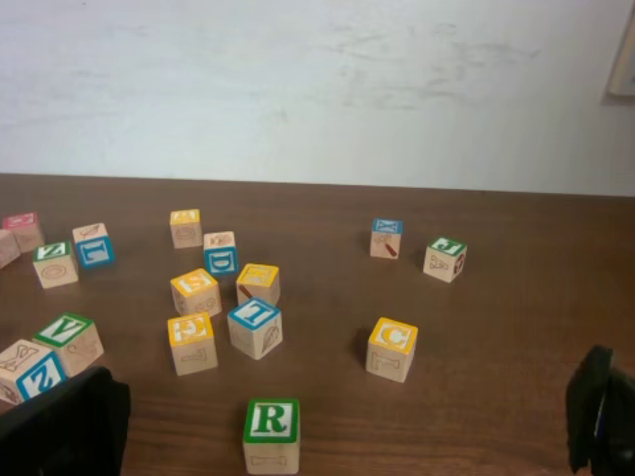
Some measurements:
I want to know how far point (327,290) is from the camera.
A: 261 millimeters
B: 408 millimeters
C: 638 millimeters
B
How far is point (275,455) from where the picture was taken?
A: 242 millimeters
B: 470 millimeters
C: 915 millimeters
A
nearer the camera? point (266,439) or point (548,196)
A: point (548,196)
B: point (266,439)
B
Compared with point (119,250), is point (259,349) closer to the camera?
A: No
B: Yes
B
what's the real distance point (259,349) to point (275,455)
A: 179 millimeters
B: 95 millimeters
B
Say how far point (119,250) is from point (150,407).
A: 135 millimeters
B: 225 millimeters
B
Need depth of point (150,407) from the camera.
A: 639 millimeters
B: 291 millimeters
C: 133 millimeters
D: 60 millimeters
B
